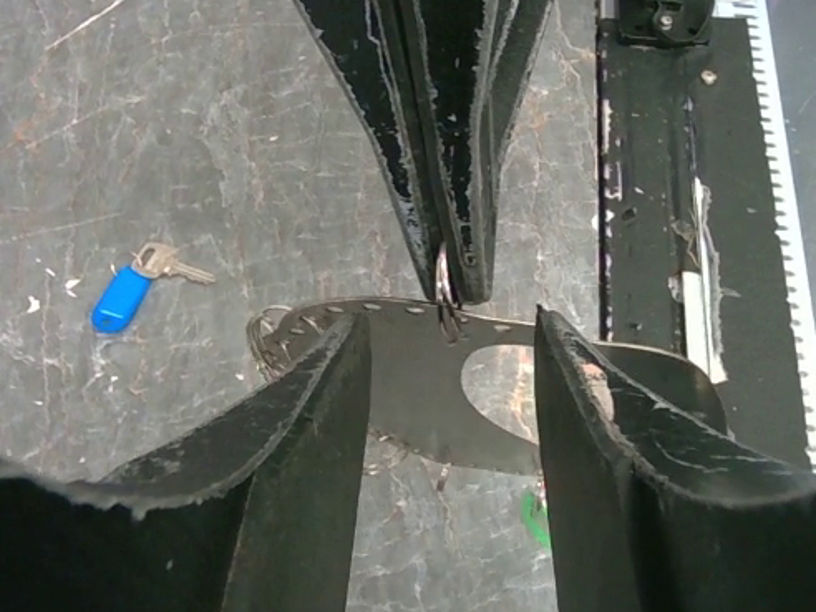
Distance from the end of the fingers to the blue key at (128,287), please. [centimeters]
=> roughly 35.3 centimetres
